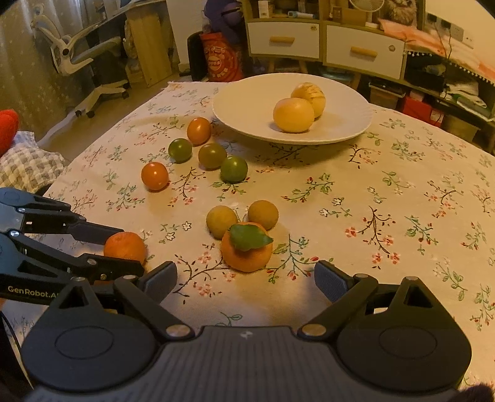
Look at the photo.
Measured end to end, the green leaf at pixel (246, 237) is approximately 0.03m.
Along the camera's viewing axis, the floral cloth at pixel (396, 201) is 0.19m out.
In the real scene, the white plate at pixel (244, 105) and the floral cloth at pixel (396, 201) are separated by 0.23m, point to point.
